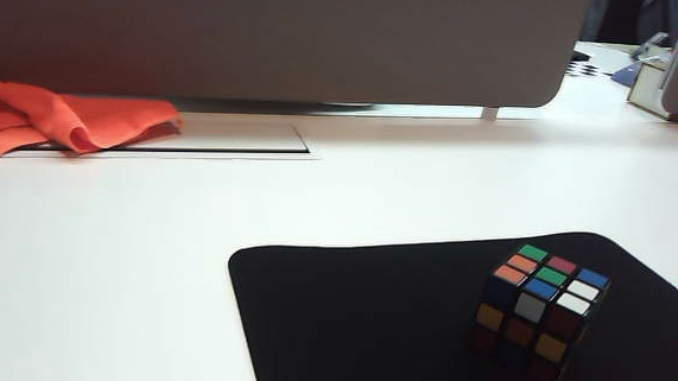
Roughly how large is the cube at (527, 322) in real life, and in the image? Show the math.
Actual span ~ 7.9 cm
Endpoints: (504, 366), (561, 258)
Span in pixels = sqrt((561 - 504)**2 + (366 - 258)**2) = 122 px
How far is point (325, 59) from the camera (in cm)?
69.6
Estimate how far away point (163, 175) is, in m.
0.535
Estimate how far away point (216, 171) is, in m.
0.554
